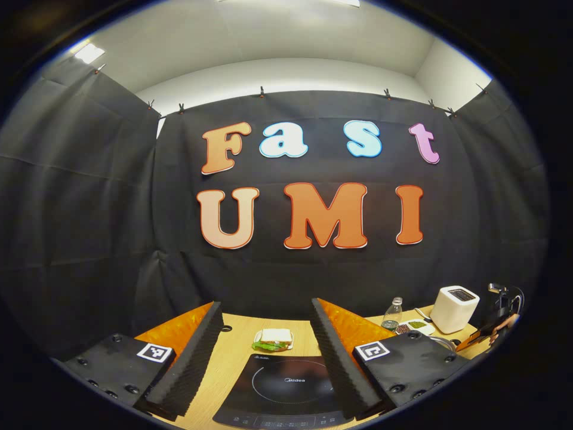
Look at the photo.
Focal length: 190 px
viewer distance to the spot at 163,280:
80.2 cm
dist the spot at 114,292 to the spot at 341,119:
136.8 cm
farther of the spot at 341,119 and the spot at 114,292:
the spot at 341,119
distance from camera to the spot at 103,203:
53.1 cm
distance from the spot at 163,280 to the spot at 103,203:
54.9 cm
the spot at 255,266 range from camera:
79.0 cm
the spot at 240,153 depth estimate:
83.4 cm
